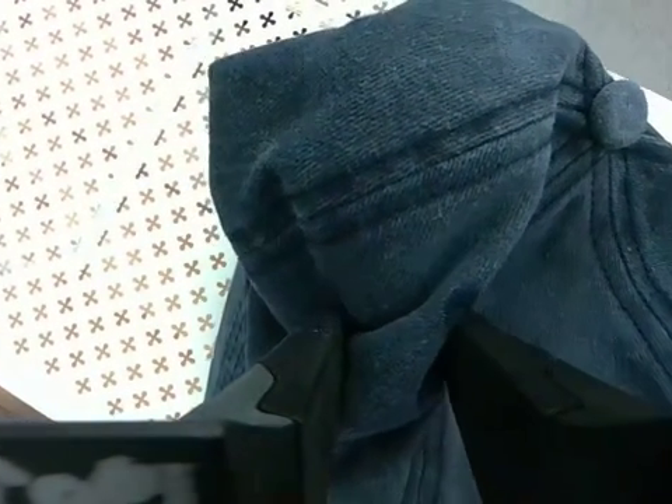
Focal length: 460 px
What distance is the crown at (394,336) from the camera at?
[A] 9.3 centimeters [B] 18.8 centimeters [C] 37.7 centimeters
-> A
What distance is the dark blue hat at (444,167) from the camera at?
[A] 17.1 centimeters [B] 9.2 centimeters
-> B
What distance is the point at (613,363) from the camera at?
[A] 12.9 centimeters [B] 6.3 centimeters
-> A
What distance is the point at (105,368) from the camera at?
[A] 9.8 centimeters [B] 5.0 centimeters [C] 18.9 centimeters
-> C
